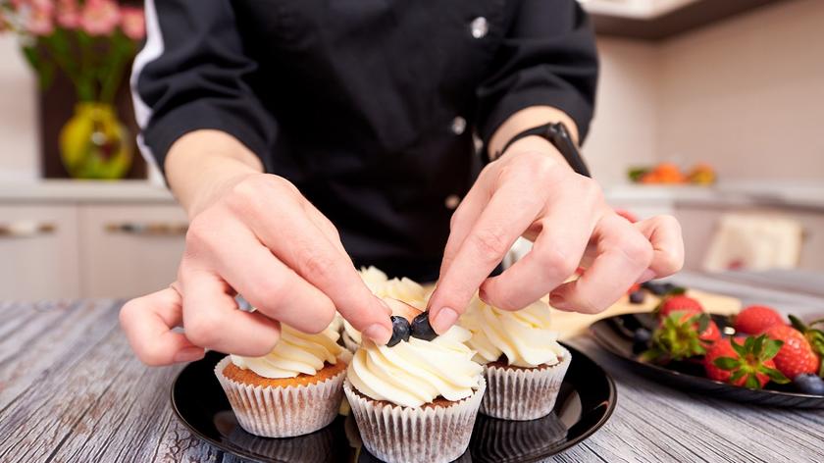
Input: Test: the cupcake located at (286, 385) width greater than 4 centimeters? Return a boolean.
Output: True
Input: Figure out the length of the swirl of frosting located at (417, 370).
Output: About 7.0 centimeters.
Input: How far into the scene is the swirl of frosting located at (417, 370), counting from the camera?
Output: About 39.8 centimeters.
Input: How much distance separates the camera from the black wristband?
Output: About 49.8 centimeters.
Input: Report the point-to-point distance between the strawberry located at (745, 362) and the black wristband located at (557, 141).
Output: About 17.7 centimeters.
Input: What's the spatial distance between the pleated cupcake wrapper located at (283, 405) and the cupcake located at (286, 385)?
Output: About 1.9 centimeters.
